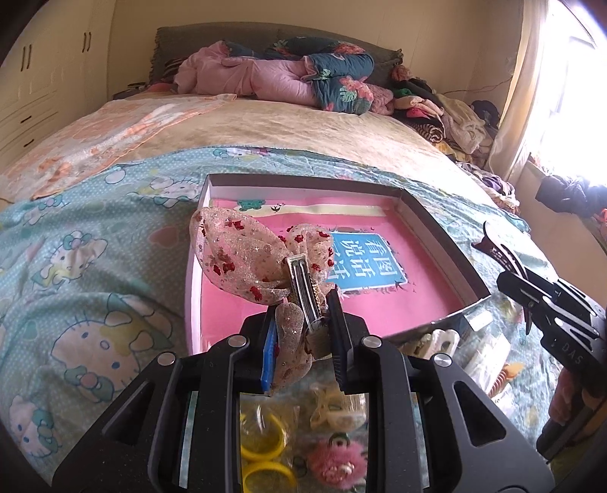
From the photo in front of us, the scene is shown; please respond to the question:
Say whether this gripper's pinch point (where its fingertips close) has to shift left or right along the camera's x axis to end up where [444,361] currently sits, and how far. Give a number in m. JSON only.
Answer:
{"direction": "right", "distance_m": 0.046}

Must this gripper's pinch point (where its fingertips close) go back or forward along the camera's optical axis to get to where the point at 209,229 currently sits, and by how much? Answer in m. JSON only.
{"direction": "back", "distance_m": 0.018}

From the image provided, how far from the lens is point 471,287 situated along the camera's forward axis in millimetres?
225

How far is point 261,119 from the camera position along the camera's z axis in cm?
64.6

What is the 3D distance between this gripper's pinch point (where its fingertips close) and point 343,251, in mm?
135

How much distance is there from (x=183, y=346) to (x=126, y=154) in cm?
45.5

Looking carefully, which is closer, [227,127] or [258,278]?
[258,278]

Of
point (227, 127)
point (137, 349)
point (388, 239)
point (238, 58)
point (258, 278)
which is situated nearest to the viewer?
point (258, 278)

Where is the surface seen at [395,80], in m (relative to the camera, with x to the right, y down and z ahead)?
(0.767, -1.342, 1.500)

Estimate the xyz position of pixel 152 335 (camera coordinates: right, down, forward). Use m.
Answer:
(-0.116, 0.073, 0.142)

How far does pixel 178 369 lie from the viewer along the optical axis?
58 millimetres

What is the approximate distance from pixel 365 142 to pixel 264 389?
0.704 metres

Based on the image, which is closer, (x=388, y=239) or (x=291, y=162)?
(x=388, y=239)

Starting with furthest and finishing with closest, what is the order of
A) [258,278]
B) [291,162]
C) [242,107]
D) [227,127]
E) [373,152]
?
[242,107]
[373,152]
[227,127]
[291,162]
[258,278]

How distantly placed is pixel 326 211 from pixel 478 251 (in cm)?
27.3

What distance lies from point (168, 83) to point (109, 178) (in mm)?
1526

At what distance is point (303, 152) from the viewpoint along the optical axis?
447 mm

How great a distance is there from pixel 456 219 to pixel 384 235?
0.221 meters

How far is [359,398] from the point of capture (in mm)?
115

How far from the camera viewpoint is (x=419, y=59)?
5.116ft

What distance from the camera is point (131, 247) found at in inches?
7.90

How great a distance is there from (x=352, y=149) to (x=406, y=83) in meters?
1.459

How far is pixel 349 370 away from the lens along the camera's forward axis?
0.065 meters

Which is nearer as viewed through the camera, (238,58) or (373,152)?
(373,152)

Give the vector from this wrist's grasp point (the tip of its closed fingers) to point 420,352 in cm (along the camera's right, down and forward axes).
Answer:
(9.3, 5.4, 2.4)

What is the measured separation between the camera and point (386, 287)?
0.760 feet

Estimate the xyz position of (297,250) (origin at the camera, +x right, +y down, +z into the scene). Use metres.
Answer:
(-0.003, 0.004, 0.120)
